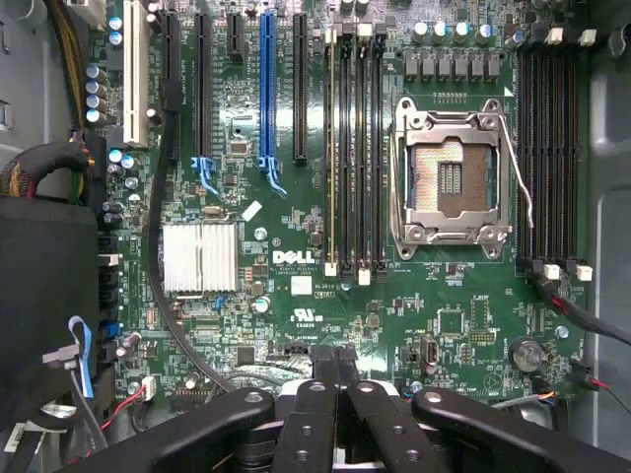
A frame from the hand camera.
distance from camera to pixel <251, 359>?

about 0.249 meters

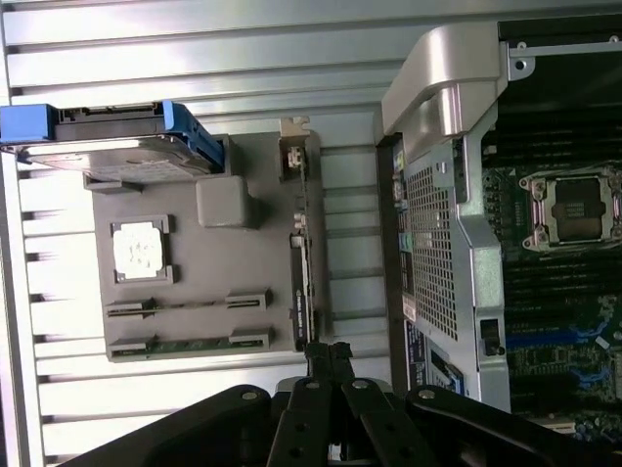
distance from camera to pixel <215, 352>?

about 0.343 meters

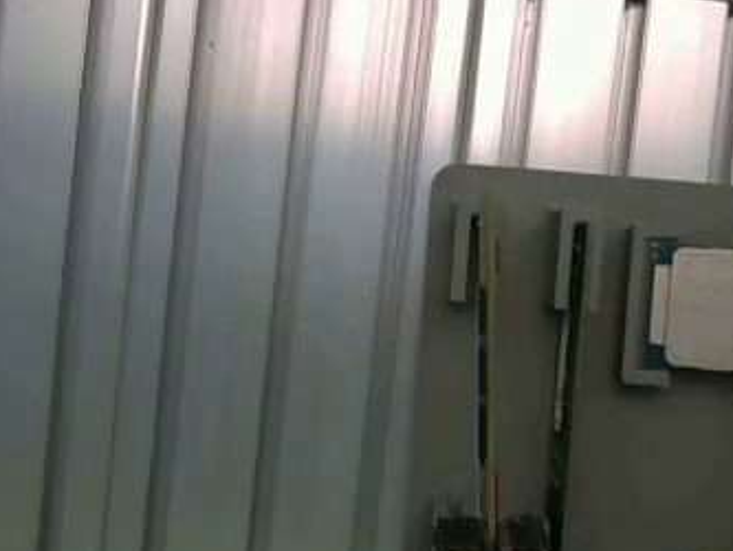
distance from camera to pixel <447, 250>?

about 0.319 meters

